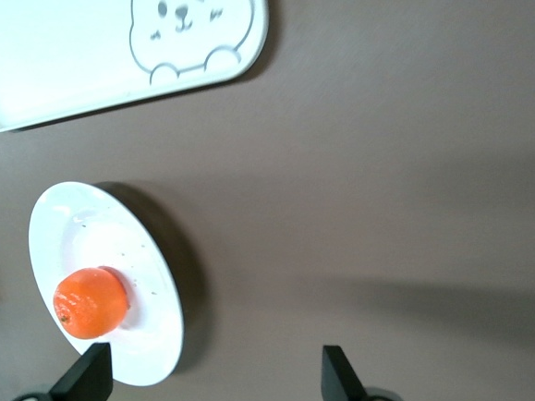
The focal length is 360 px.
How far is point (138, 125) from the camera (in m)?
0.313
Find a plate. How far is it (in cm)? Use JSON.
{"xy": [81, 228], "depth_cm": 37.8}
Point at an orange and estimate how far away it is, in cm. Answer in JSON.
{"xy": [90, 300], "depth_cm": 34.3}
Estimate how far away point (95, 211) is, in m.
0.352
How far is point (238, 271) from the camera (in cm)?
30.3
